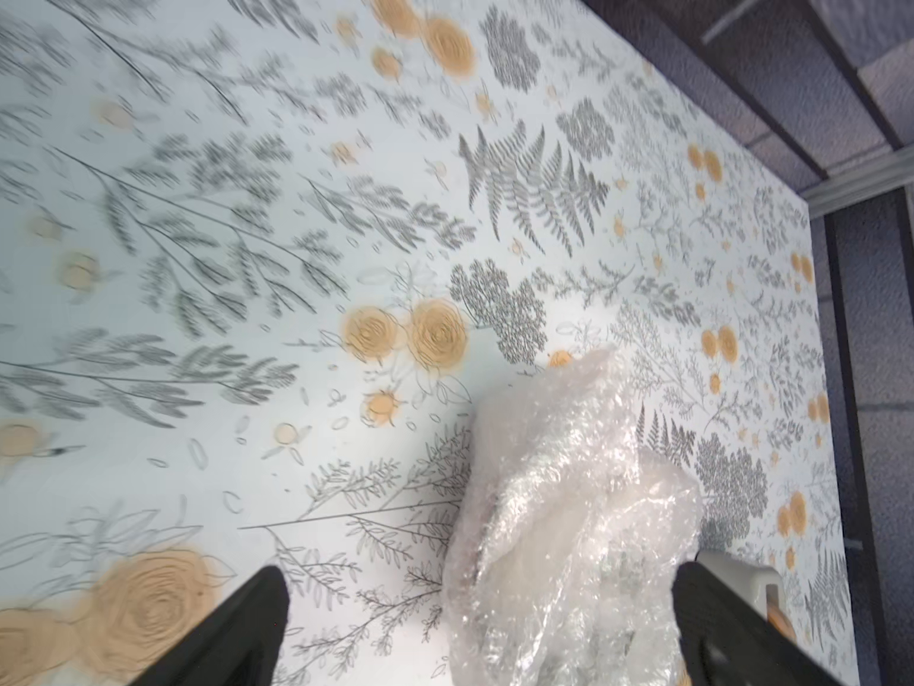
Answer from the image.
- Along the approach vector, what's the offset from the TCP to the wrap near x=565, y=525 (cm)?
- Around 6.9 cm
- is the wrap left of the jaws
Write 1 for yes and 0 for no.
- 0
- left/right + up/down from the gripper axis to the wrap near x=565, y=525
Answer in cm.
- Right: 4.1 cm, then down: 6.1 cm
